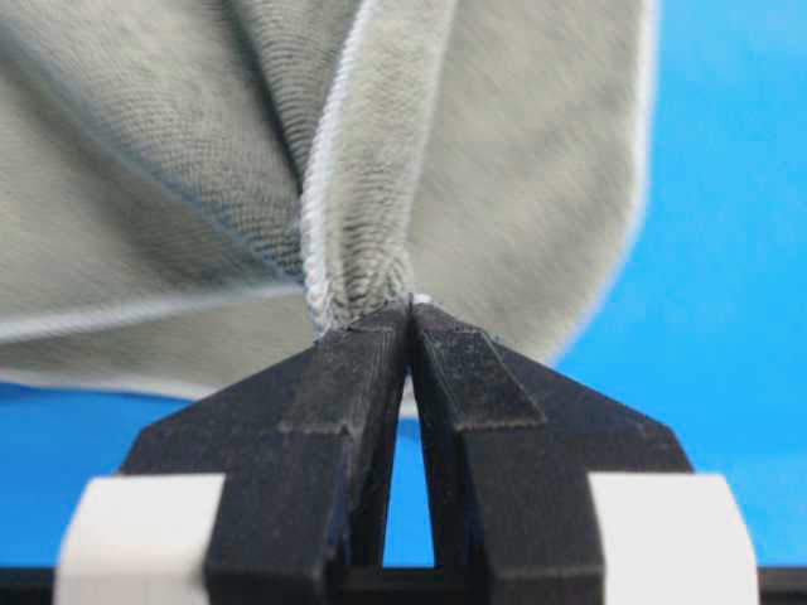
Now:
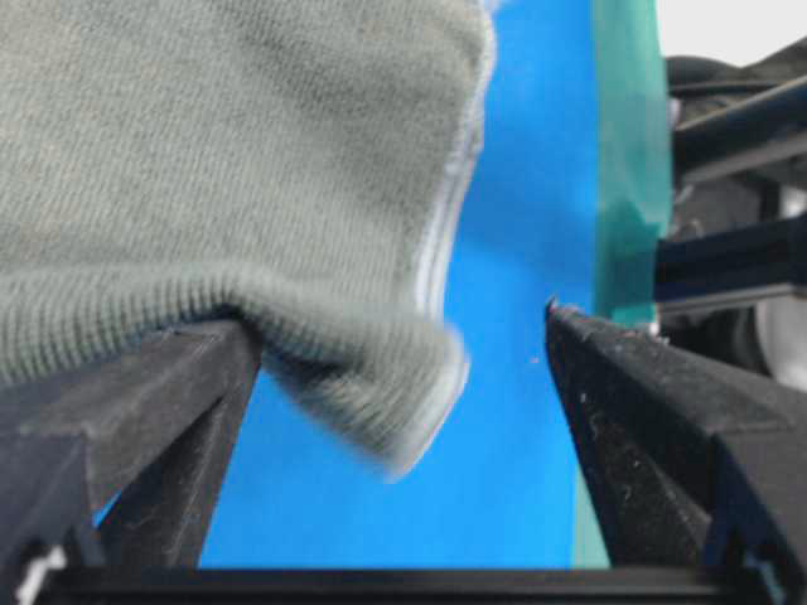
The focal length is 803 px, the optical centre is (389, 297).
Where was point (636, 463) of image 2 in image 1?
on the gripper
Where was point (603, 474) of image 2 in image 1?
on the gripper
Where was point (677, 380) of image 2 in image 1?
on the gripper
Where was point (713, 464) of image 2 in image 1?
on the gripper
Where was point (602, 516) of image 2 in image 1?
on the gripper
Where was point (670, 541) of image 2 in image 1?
on the gripper
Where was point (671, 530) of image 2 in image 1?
on the gripper
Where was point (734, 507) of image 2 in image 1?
on the gripper
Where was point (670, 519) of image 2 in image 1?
on the gripper
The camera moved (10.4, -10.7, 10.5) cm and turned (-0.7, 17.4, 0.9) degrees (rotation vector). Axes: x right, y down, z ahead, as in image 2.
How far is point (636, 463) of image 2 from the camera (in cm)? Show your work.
In image 1: it moves with the camera, so can't triangulate
Depth by eye ≈ 12.5 cm
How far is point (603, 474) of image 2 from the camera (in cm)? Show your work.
In image 1: it moves with the camera, so can't triangulate
Depth by eye ≈ 13.0 cm
